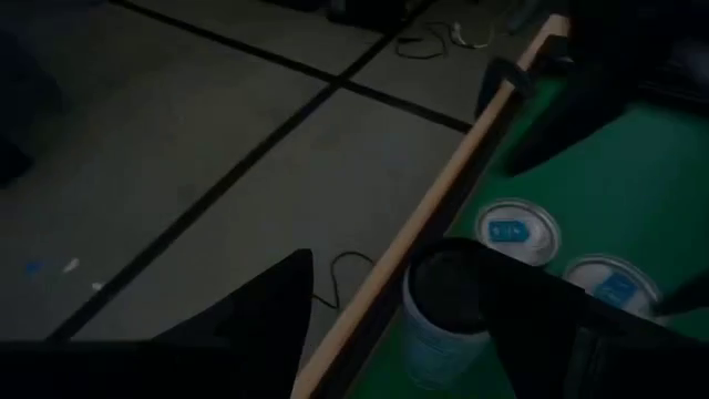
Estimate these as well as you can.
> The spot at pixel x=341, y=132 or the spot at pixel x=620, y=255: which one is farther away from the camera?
The spot at pixel x=341, y=132.
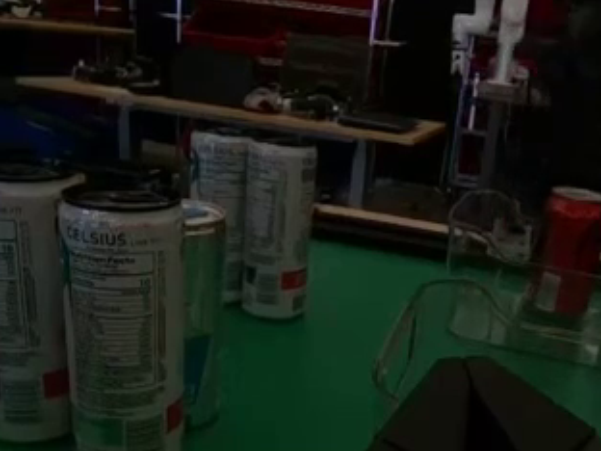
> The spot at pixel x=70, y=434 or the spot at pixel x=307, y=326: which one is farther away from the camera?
The spot at pixel x=307, y=326.
